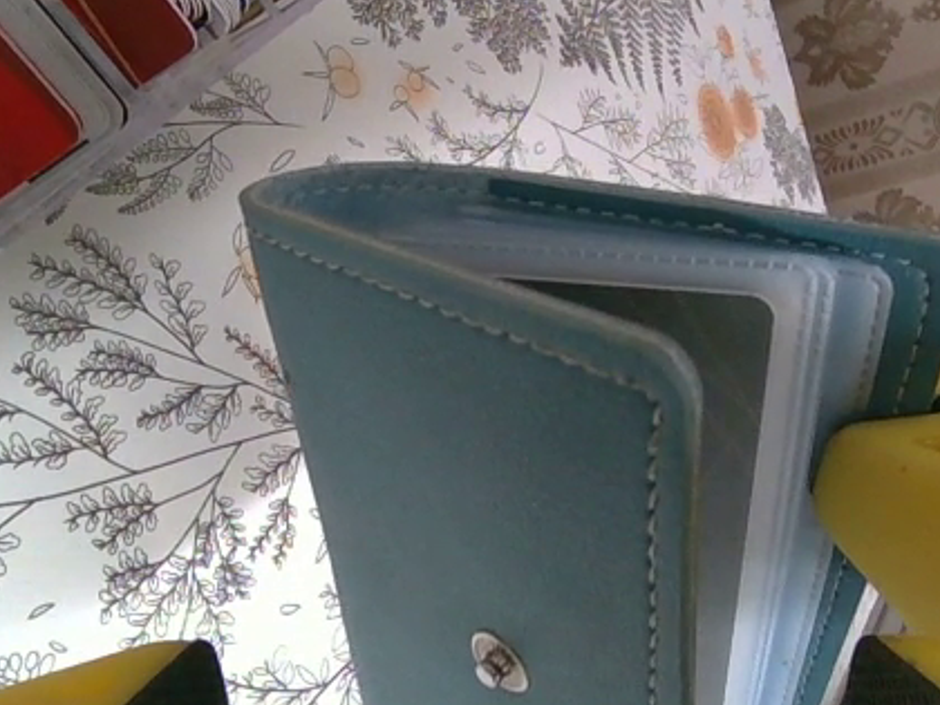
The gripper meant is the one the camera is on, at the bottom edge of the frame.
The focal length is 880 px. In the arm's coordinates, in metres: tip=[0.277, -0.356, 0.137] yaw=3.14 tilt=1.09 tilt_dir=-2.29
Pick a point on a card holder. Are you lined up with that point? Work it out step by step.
Card holder: at (502, 435)
Where the gripper would land, going straight down: (534, 678)
Error right in the picture ≈ -0.011 m
Error up in the picture ≈ 0.024 m
Picture right, in the arm's axes = (cos(yaw), sin(yaw)) = (cos(3.14), sin(3.14)) = (-1.000, 0.002)
Picture up, in the arm's axes = (-sin(yaw), cos(yaw)) = (-0.002, -1.000)
Move = error right * picture right + error up * picture up = -0.011 * (-1.000, 0.002) + 0.024 * (-0.002, -1.000) = (0.011, -0.024) m
Target = tip + move = (0.277, -0.356) + (0.011, -0.024) = (0.288, -0.380) m
Length of the move = sqrt(0.011^2 + (-0.024)^2) = 0.026 m
Lined up (within 0.02 m)? 0.026 >= 0.02, so no
